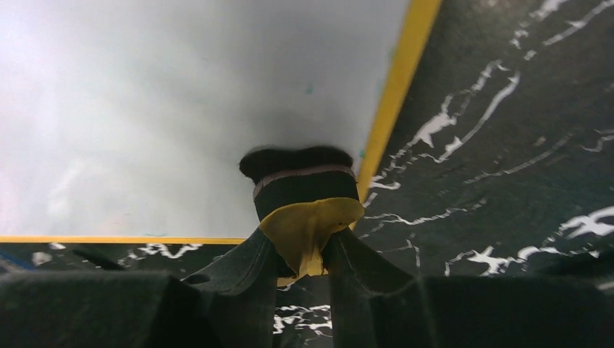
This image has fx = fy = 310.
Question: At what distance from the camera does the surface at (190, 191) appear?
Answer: 0.168 m

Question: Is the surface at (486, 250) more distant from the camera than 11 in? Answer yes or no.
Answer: No

